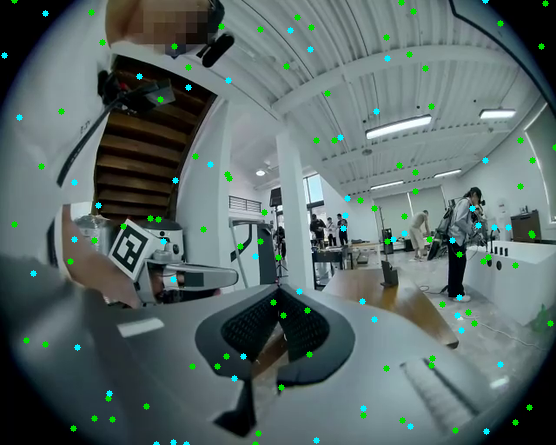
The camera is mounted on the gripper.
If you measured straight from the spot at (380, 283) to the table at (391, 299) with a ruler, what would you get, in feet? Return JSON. {"estimate_ft": 0.8}
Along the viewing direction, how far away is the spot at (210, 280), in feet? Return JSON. {"estimate_ft": 0.5}
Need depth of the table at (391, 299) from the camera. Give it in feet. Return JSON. {"estimate_ft": 1.6}
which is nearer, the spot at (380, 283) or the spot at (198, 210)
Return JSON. {"estimate": "spot at (380, 283)"}
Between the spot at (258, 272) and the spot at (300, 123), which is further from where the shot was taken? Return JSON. {"estimate": "spot at (300, 123)"}
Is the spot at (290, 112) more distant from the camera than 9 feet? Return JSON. {"estimate": false}
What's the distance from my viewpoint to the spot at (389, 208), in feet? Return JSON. {"estimate_ft": 14.1}
